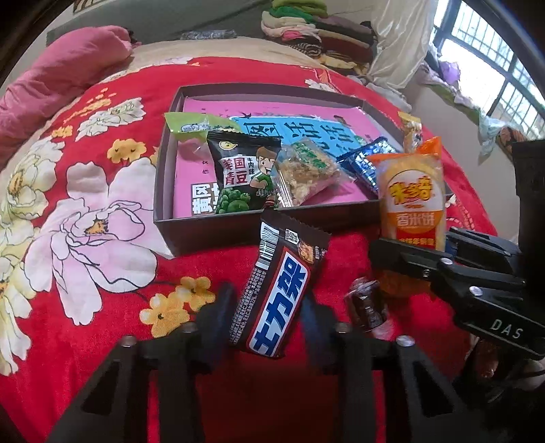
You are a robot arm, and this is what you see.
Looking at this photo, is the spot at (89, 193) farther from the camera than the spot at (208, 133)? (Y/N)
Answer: Y
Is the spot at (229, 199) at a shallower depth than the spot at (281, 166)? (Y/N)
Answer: Y
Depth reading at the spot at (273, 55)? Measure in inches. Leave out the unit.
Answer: 24.1
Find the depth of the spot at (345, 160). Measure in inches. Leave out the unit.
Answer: 7.2
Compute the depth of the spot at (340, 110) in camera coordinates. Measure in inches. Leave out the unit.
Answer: 11.4
